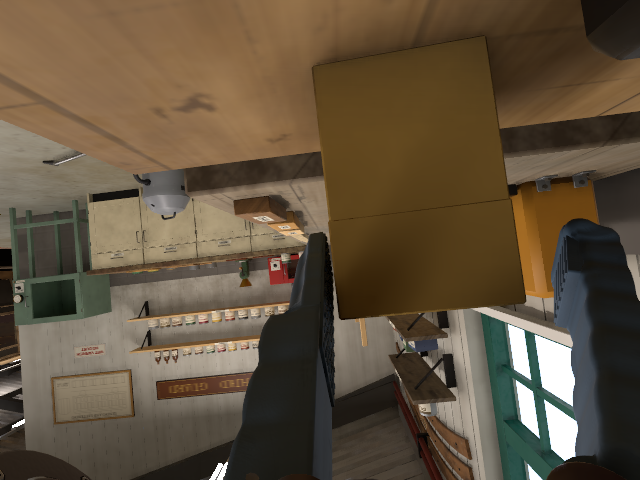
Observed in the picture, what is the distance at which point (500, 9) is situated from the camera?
0.13 meters

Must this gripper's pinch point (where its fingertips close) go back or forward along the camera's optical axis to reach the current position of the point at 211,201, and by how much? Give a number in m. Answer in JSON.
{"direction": "forward", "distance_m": 0.238}

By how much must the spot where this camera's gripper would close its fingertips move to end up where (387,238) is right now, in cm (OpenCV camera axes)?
(2.4, -1.1, -5.5)

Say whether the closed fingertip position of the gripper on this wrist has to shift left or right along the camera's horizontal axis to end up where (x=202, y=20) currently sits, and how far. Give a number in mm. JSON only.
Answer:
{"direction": "left", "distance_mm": 50}

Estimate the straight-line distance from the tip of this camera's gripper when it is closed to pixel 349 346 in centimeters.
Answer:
393.1

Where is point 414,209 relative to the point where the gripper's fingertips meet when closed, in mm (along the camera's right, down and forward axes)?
(36, -24, -55)

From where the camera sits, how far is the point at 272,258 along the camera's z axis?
364.9 centimetres

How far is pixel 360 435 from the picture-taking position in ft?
12.30

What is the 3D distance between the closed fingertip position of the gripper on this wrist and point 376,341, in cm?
394.0

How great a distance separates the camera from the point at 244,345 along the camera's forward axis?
148.39 inches

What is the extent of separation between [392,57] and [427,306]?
4.51 inches

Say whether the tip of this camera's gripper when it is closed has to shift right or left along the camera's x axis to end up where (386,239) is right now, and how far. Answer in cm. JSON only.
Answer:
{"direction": "right", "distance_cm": 2.3}

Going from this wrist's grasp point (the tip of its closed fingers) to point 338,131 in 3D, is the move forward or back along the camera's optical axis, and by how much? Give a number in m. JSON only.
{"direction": "back", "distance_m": 0.049}

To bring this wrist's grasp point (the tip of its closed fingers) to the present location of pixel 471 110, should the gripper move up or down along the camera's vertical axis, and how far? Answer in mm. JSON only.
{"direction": "up", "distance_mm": 68}

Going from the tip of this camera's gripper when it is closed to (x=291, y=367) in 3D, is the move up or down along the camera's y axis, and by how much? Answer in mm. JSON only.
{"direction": "down", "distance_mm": 31}

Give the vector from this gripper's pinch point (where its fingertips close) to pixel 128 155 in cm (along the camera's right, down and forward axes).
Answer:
(-14.9, -7.3, 4.2)

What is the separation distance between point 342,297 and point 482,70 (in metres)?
0.12

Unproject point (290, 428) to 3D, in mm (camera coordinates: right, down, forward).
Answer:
(-8, 51, 89)

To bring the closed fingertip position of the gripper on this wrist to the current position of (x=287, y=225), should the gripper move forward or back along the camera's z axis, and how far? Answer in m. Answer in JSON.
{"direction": "forward", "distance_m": 0.424}

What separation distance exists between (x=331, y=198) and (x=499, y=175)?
74mm
